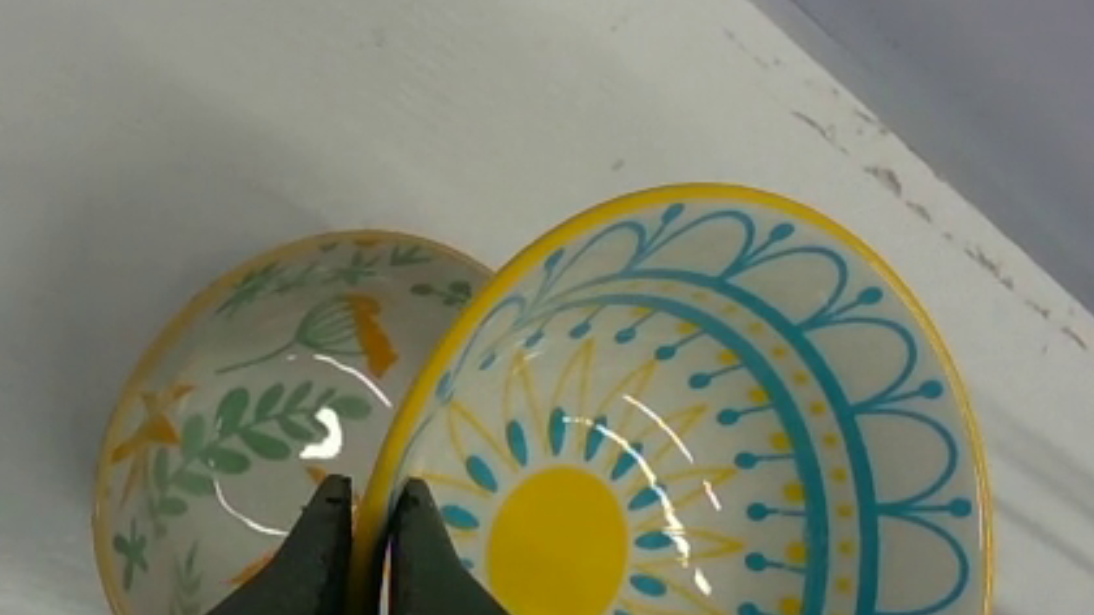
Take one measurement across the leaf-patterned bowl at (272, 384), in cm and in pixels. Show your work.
Real span: about 10.0 cm
Edges: (97, 547), (441, 245)
Span in pixels = sqrt((441 - 97)^2 + (547 - 245)^2) = 458 px
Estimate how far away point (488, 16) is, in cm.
29.2
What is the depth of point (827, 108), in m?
0.356
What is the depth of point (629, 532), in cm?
19.8
